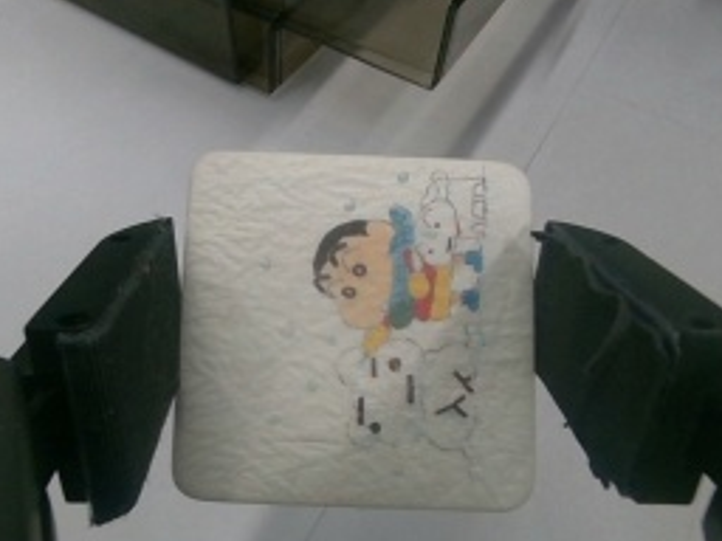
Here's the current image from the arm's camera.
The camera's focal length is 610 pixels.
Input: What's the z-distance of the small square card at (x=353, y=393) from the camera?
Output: 9.1 centimeters.
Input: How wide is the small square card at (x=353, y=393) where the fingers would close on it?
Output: 5.3 centimeters.
